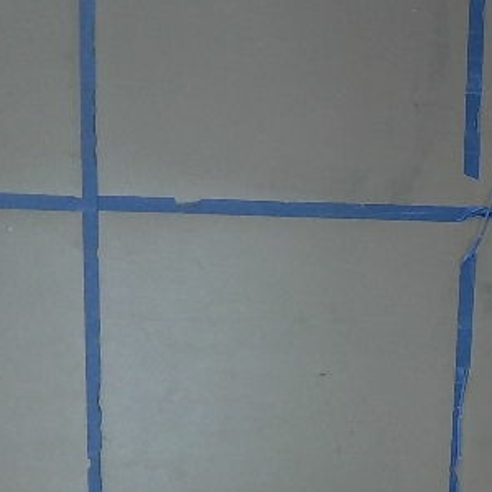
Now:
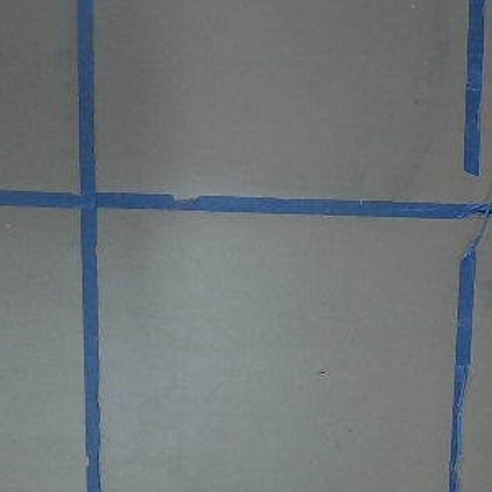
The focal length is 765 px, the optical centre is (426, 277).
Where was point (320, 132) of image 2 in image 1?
[320, 135]
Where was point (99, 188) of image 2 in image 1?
[101, 191]
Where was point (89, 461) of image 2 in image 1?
[90, 463]
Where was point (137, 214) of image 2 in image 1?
[138, 217]
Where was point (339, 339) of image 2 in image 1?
[340, 342]
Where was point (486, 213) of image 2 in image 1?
[486, 216]
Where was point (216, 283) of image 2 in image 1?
[217, 286]
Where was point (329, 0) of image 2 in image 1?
[330, 4]
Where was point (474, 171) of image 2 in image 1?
[474, 174]
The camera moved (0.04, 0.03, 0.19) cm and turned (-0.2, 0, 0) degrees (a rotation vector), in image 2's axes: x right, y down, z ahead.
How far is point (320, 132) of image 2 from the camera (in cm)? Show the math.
Match in image 1: (320, 135)
Lens distortion: small
Corrected for the turn = (320, 135) rotated by (0.2, 0, 0) degrees = (320, 132)
Shift in x = 320 - 320 = 0 px, too small to triangulate
Estimated depth ≈ 48.4 cm
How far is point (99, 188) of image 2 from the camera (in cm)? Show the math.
Match in image 1: (101, 191)
Lens distortion: small
Corrected for the turn = (101, 191) rotated by (0.2, 0, 0) degrees = (101, 188)
Shift in x = 101 - 99 = 2 px, too small to triangulate
Estimated depth ≈ 48.9 cm
